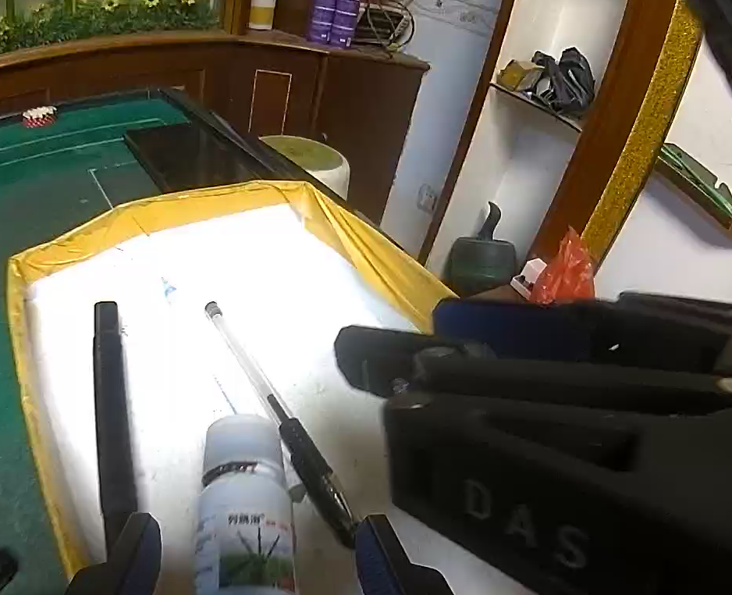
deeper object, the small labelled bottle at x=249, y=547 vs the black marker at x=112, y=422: black marker
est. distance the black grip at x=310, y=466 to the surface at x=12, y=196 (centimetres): 32.2
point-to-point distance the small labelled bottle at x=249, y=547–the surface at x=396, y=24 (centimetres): 160.7
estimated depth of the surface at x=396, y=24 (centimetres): 139.3
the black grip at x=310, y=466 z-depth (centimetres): 18.1
